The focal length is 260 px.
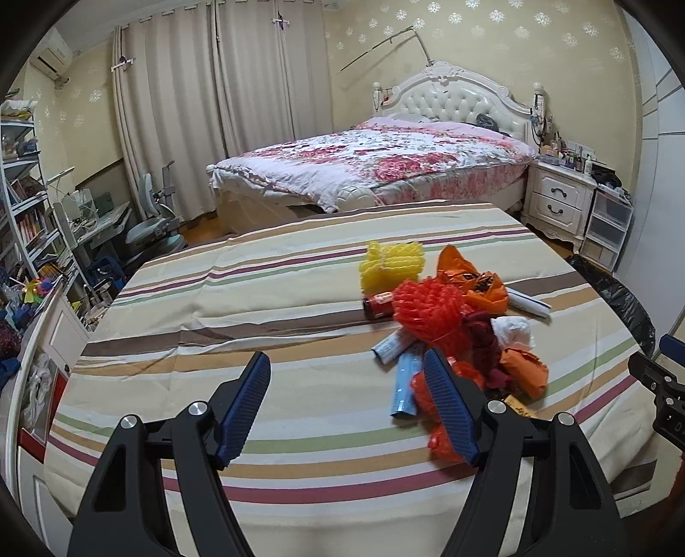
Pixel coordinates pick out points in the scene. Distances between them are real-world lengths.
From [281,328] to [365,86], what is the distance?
11.059ft

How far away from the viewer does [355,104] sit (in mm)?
2773

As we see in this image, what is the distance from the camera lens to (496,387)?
6.40 inches

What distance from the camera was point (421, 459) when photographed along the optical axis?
0.499 feet

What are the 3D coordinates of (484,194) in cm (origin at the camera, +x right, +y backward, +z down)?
(66.3, -108.1, -44.8)

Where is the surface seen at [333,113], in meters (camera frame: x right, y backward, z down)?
(-0.164, -2.855, -2.249)

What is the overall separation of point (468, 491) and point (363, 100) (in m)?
3.524

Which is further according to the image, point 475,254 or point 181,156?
point 181,156

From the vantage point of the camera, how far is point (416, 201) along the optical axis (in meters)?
0.777

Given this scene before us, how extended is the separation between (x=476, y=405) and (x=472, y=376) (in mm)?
109

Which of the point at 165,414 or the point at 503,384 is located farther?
the point at 165,414

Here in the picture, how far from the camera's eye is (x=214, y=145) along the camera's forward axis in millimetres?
2167

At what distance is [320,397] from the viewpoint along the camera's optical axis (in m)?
0.202

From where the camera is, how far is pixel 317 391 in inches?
8.14

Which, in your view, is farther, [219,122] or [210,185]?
[219,122]

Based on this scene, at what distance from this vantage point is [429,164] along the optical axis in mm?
828

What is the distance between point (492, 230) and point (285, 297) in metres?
0.341

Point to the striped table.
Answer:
(266, 291)
